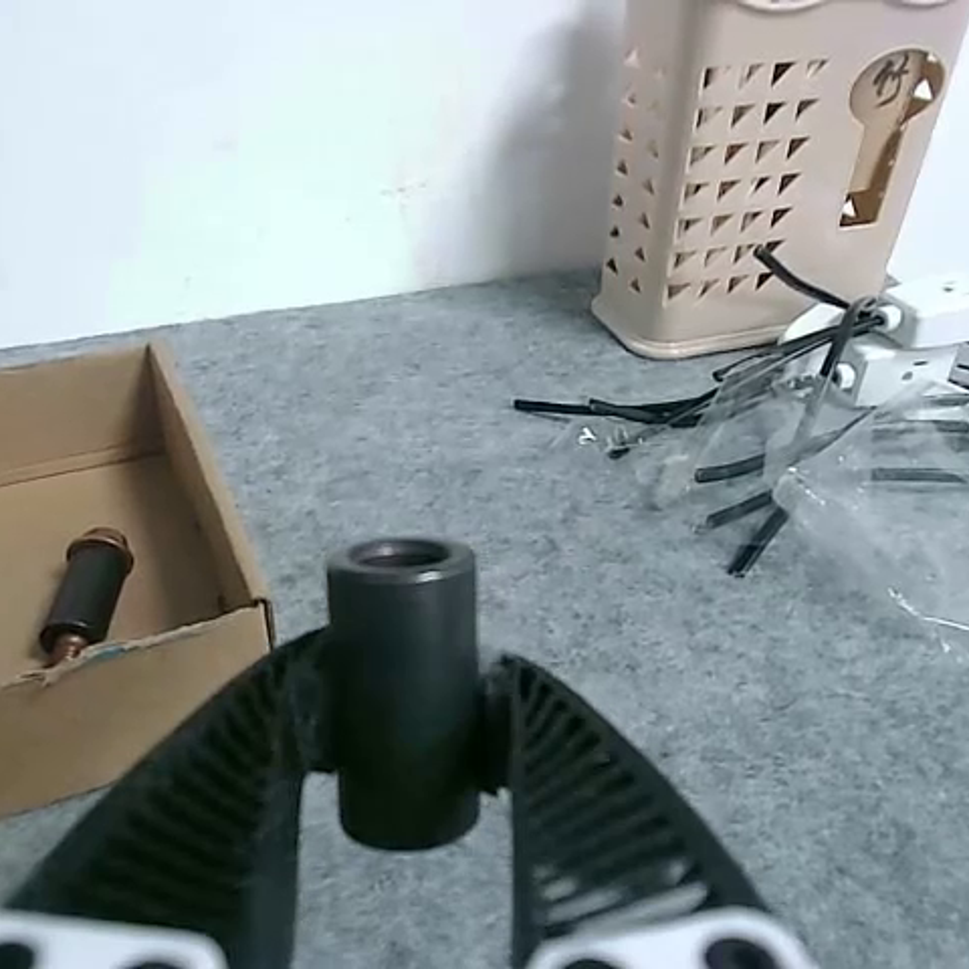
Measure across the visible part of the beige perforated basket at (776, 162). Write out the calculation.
Actual size ≈ 14.7 cm
Edge pixels: (617, 157), (914, 190)
Size in the image = sqrt((914 - 617)^2 + (190 - 157)^2) = 299 px
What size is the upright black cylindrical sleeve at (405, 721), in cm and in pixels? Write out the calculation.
Actual size ≈ 4.1 cm
Edge pixels: (400, 537), (409, 848)
Size in the image = sqrt((409 - 400)^2 + (848 - 537)^2) = 311 px
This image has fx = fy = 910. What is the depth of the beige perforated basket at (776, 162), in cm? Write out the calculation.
Distance from the camera = focal length * actual size / size in the image = 910 * 14.7 / 299 = 44.7 cm
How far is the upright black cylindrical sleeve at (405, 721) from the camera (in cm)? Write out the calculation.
Distance from the camera = focal length * actual size / size in the image = 910 * 4.1 / 311 = 12.0 cm
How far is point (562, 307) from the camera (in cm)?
51.1
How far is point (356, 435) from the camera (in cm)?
38.8
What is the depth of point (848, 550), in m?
0.35
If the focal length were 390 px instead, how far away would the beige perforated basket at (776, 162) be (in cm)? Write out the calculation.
Distance from the camera = focal length * actual size / size in the image = 390 * 14.7 / 299 = 19.2 cm
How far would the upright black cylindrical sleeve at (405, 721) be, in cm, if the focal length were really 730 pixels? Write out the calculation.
Distance from the camera = focal length * actual size / size in the image = 730 * 4.1 / 311 = 9.6 cm
